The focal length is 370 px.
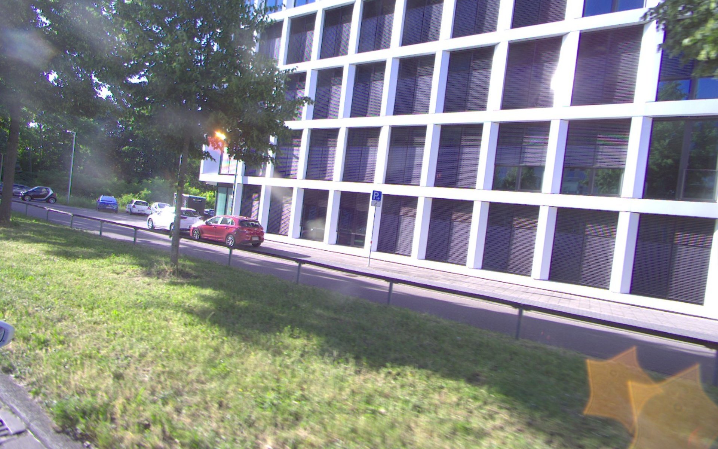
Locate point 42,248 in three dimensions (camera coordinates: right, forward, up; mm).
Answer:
(-8014, 9307, -330)

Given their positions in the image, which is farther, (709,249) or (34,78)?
(709,249)

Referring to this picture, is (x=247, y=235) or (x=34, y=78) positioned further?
(x=247, y=235)

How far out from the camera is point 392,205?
1894 cm

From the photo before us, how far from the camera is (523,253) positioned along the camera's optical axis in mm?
15619

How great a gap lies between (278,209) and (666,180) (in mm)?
24314

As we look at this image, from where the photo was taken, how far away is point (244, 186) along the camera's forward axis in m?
25.0

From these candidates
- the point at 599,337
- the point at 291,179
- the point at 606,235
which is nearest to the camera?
the point at 599,337

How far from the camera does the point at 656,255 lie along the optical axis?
13307 millimetres

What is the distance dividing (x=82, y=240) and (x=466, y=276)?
48.2 ft

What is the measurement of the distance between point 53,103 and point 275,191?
12.6m

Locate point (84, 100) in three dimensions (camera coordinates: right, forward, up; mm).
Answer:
(-9582, 12816, 4490)

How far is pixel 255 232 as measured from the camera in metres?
18.2

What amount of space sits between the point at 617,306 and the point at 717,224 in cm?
406

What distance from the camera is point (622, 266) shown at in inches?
537

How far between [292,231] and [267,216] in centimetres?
247

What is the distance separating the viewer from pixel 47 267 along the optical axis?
7173 mm

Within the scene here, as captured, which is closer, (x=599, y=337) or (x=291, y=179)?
(x=599, y=337)

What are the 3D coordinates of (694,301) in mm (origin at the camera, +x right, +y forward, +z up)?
(11533, 12747, -2229)

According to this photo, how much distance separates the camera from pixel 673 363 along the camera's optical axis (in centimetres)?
664

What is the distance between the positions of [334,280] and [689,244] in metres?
12.4

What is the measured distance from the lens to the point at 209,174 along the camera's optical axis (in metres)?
26.5

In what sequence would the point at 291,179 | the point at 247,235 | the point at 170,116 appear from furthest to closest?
1. the point at 291,179
2. the point at 247,235
3. the point at 170,116
